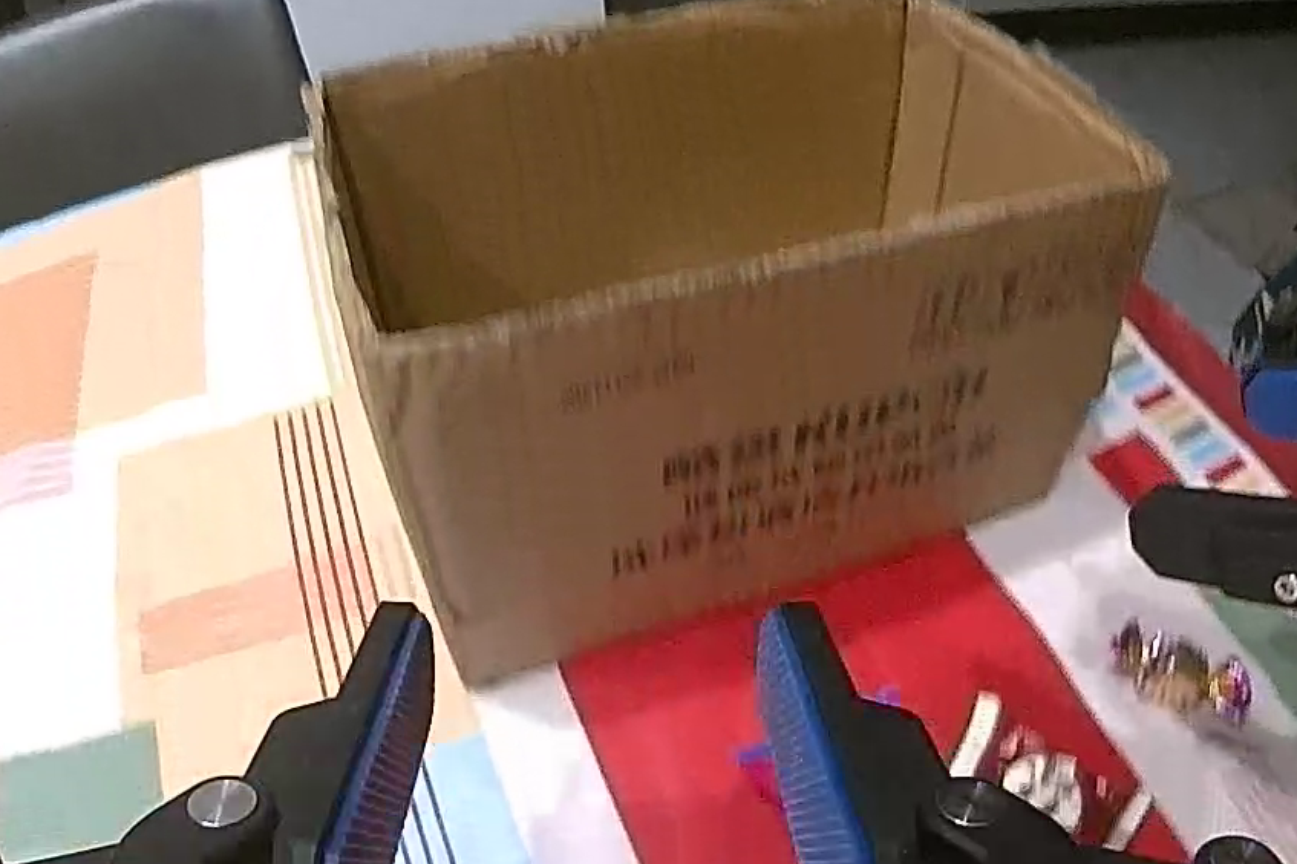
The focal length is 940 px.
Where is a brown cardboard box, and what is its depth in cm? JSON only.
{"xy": [712, 304], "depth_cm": 20.7}
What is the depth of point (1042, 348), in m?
0.260
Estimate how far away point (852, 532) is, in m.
0.298
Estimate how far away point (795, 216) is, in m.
0.387
